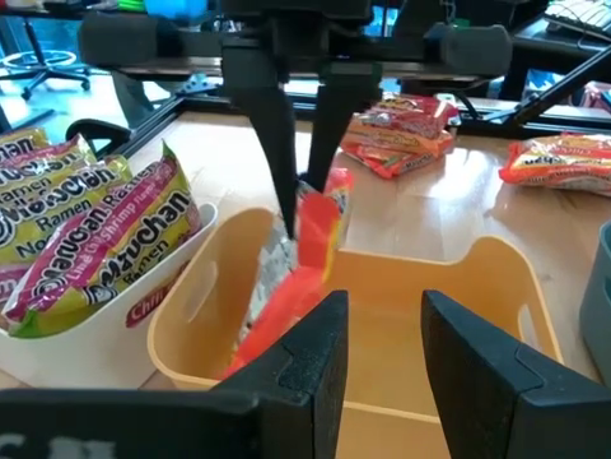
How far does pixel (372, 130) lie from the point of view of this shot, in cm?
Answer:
49.1
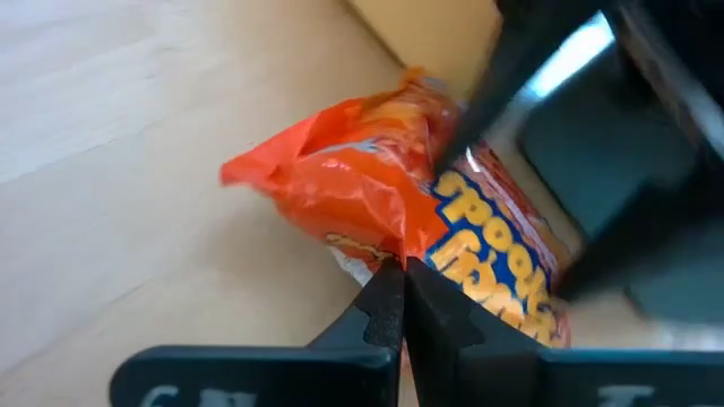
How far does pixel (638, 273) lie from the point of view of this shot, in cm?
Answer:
13.8
